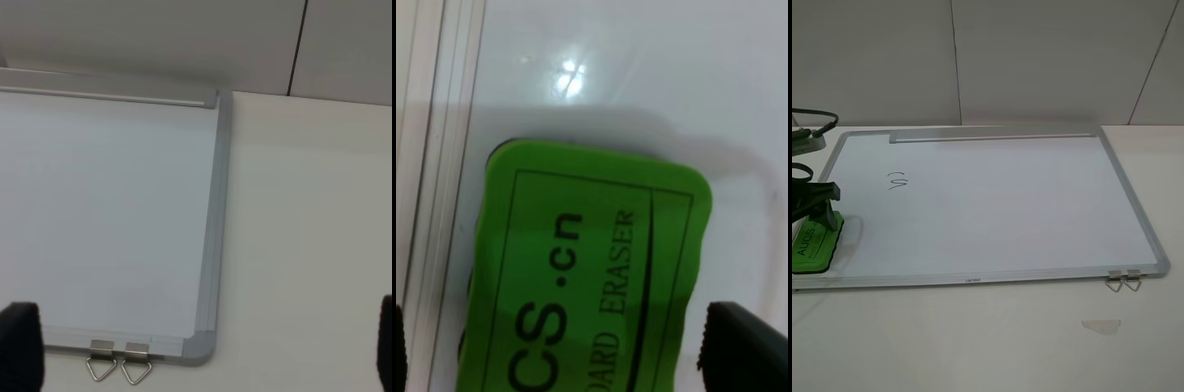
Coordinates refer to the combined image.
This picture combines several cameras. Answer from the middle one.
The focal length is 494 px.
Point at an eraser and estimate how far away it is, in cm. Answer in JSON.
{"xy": [595, 277], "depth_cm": 12.0}
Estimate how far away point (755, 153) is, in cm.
14.6
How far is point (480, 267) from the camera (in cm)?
11.7
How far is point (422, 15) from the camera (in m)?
0.128
